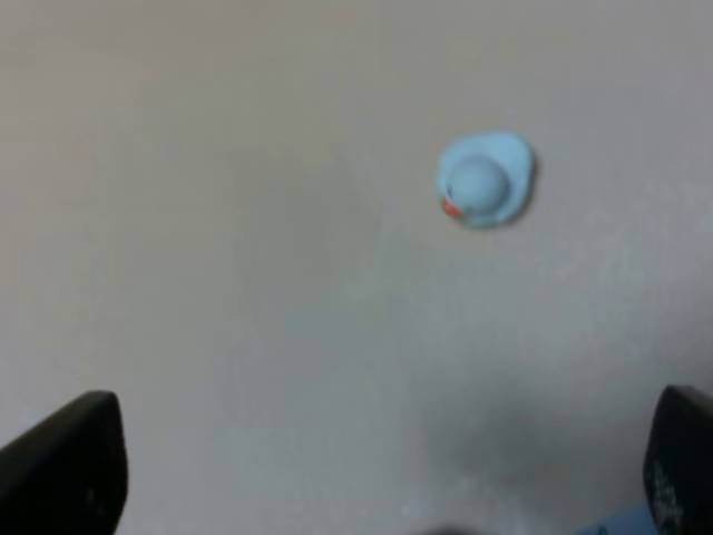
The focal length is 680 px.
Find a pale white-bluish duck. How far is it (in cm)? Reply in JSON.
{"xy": [484, 181], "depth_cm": 30.4}
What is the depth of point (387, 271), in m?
0.324
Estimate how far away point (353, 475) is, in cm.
31.1
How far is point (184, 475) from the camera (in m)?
0.312
